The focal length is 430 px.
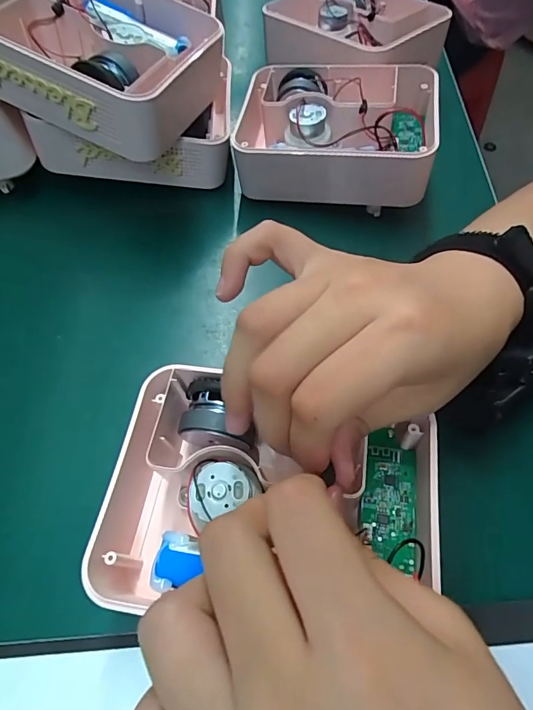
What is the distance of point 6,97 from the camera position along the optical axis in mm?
247

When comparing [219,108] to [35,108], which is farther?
[219,108]

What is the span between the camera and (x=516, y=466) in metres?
0.236

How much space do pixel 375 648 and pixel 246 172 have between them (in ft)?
0.882

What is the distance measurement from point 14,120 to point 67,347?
0.671 ft

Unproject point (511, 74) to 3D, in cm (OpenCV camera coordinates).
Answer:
(84.6, -96.9, 148.7)

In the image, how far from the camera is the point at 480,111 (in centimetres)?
104.2

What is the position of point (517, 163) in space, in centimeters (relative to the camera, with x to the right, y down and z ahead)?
(79.8, -61.1, 137.1)

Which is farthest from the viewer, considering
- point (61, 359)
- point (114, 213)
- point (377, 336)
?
point (61, 359)

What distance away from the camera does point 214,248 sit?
0.365 meters

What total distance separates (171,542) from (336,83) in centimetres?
31.4

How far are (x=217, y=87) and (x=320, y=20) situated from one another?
115 millimetres

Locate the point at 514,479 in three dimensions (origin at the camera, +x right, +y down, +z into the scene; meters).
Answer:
(0.135, 0.068, 0.234)

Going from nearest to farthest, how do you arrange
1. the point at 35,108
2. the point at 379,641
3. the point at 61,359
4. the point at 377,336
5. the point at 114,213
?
the point at 379,641 → the point at 377,336 → the point at 35,108 → the point at 114,213 → the point at 61,359

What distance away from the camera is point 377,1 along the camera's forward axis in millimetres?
365

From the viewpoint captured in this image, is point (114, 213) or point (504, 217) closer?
point (504, 217)

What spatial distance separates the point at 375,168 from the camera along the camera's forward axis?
0.264 meters

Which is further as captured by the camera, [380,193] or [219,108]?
[219,108]

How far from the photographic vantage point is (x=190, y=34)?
268mm

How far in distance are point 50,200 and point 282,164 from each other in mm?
170

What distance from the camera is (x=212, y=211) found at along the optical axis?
0.332 metres

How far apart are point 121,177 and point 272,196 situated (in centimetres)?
10.4

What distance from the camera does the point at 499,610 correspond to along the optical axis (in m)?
0.192
